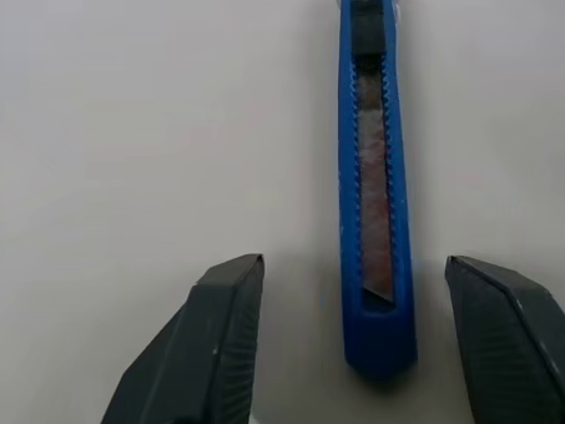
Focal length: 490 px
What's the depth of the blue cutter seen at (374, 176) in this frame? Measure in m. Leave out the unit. 0.103
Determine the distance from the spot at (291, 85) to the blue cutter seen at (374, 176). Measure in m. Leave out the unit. 0.037
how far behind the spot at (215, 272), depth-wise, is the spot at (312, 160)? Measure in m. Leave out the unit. 0.031
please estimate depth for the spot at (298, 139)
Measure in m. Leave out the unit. 0.118
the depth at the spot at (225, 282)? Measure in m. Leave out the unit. 0.078
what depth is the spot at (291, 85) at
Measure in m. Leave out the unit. 0.126
